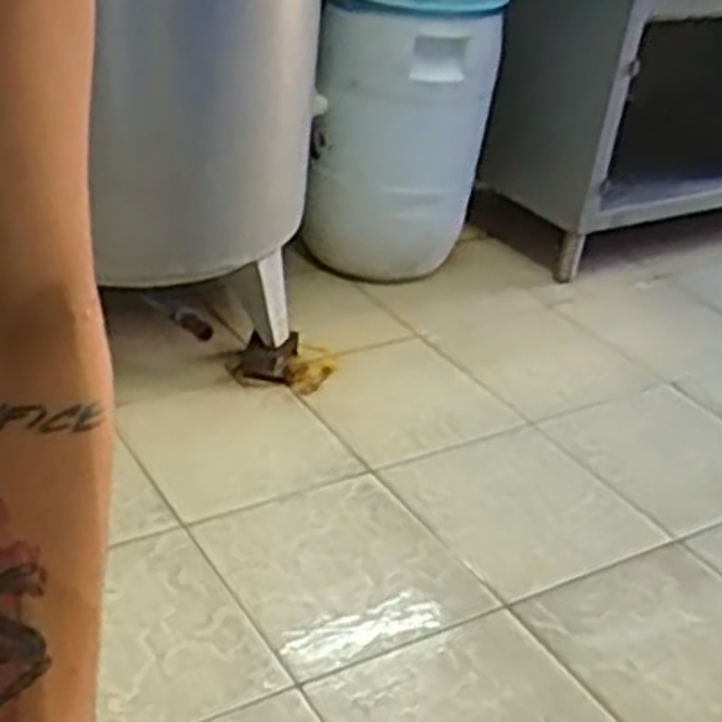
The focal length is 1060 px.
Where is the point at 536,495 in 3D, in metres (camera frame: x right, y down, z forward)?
(0.231, 0.179, 1.442)

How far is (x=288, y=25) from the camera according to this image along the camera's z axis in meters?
1.479

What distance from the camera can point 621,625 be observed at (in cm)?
127.6

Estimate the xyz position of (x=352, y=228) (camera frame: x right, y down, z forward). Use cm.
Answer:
(-1.6, -22.7, 182.7)

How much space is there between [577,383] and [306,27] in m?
0.691

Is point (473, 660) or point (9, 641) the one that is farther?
point (473, 660)

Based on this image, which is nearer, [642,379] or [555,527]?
[555,527]

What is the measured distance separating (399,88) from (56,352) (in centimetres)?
144.0

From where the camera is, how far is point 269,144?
1.517m

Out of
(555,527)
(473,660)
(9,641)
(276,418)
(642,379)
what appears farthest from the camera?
(642,379)

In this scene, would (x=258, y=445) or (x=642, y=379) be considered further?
(x=642, y=379)

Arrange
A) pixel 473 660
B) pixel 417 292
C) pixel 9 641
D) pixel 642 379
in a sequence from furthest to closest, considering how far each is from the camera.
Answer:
pixel 417 292 → pixel 642 379 → pixel 473 660 → pixel 9 641

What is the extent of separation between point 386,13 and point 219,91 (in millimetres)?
330

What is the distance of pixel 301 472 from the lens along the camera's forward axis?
143.6cm

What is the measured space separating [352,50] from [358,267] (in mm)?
389

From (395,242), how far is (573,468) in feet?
1.828

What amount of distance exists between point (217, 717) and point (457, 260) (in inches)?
44.53

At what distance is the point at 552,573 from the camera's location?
4.354 feet

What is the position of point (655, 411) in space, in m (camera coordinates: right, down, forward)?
(0.441, 0.077, 1.659)

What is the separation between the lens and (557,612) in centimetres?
128.1

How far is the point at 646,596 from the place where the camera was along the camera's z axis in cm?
131.8

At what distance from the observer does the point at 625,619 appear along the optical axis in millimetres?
1281

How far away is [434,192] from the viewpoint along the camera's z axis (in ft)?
5.981
